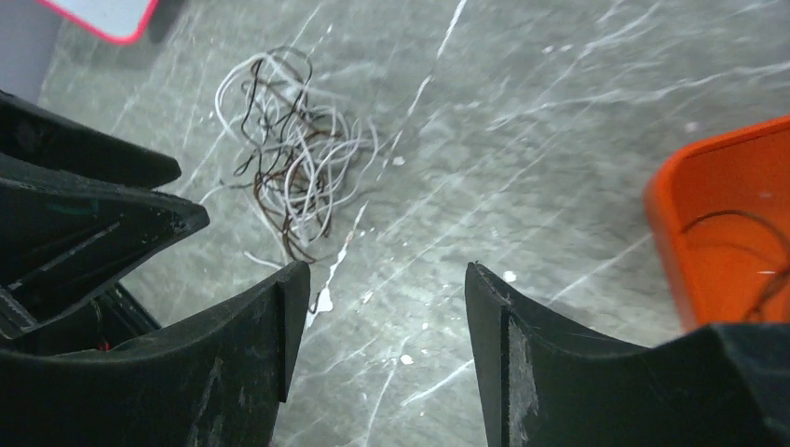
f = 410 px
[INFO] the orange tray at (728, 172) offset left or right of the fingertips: 177 millimetres to the right
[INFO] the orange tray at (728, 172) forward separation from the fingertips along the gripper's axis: 74 millimetres
